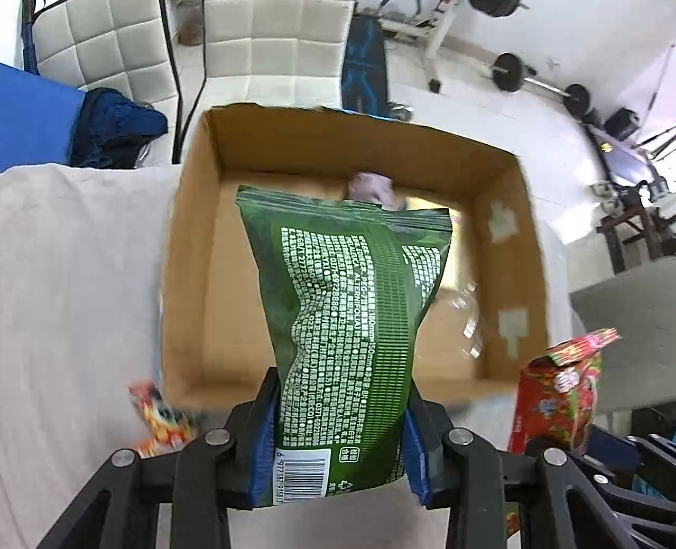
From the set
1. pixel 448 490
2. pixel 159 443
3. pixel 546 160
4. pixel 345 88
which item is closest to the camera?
pixel 448 490

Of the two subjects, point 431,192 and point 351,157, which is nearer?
point 351,157

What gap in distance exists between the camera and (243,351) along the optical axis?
31.2 centimetres

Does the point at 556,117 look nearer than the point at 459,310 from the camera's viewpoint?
No

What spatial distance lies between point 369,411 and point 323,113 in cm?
25.3

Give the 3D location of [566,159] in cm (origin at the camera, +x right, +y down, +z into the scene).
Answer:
(149.6, -77.1, 165.0)

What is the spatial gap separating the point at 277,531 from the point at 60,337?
12.83 inches

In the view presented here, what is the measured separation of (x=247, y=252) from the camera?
13.27 inches

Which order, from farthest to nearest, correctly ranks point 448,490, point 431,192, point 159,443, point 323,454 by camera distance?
point 431,192, point 159,443, point 323,454, point 448,490

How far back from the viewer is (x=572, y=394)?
0.122 meters

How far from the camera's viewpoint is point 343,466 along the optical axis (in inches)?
3.57

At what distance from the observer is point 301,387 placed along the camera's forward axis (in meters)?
0.089

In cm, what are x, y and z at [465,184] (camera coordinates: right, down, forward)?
(15.4, -11.0, 36.3)

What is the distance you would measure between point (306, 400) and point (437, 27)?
201.1 cm

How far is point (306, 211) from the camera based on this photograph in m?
0.106

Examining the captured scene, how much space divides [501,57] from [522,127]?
19.98 inches

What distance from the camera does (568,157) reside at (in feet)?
5.479

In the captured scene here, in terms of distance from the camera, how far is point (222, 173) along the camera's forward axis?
341 mm

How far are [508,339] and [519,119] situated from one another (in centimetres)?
192.7

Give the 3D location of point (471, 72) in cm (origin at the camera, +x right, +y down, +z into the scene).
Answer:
(86.5, -132.4, 168.2)

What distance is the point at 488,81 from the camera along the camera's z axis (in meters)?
1.695

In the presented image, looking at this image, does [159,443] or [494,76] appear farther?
[494,76]
